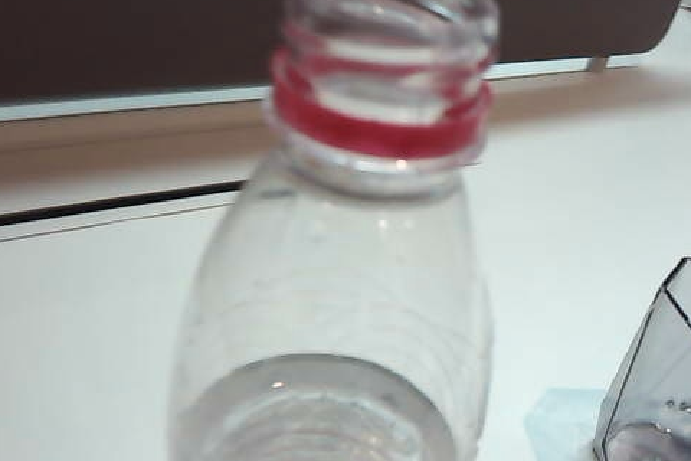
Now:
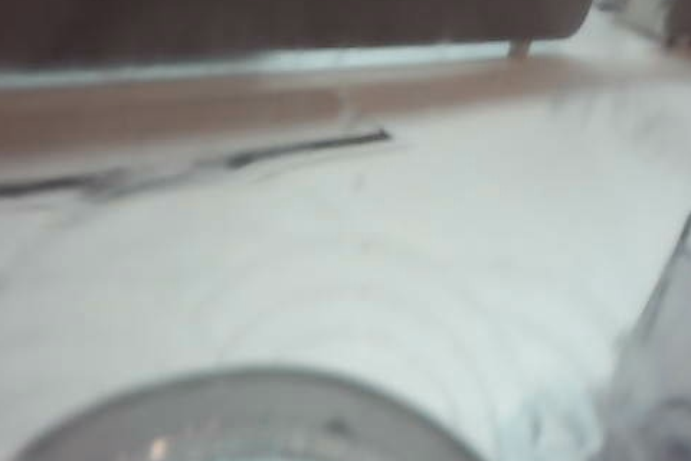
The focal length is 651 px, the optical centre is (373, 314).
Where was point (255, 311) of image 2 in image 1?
[339, 306]
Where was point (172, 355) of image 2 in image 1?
[276, 337]
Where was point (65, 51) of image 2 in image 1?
[198, 76]
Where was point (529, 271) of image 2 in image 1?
[571, 283]
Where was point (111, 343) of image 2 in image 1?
[232, 325]
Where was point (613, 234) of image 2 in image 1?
[657, 252]
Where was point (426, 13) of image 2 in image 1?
[509, 35]
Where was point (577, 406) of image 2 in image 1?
[592, 401]
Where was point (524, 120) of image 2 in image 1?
[593, 137]
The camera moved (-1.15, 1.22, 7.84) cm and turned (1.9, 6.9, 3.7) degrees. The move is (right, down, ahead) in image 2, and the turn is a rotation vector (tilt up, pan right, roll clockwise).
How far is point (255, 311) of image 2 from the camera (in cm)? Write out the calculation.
In image 1: (339, 306)
Lens distortion: small
Without the rotation = (339, 306) rotated by (-1.9, -6.9, -3.7) degrees = (260, 332)
Shift in y = 332 − 311 = 21 px
Pixels from centre = 332 − 314 = 18 px
Depth = (focal length × move down − pixels from centre × move ahead) / shift = (651 × 1.22 − 18 × 7.84) / 21 = (794.22 − 141.12) / 21 = 653.1 / 21 = 31.1 cm
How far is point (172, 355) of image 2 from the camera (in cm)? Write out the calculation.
In image 1: (276, 337)
Lens distortion: small
Without the rotation = (276, 337) rotated by (-1.9, -6.9, -3.7) degrees = (196, 368)
Shift in x = 196 − 172 = 24 px
Pixels from centre = 196 − 373 = -177 px
Depth = (focal length × move right − pixels from centre × move ahead) / shift = (651 × (-1.15) − (-177) × 7.84) / 24 = (-748.65 − (-1387.68)) / 24 = 639.03 / 24 = 26.6 cm
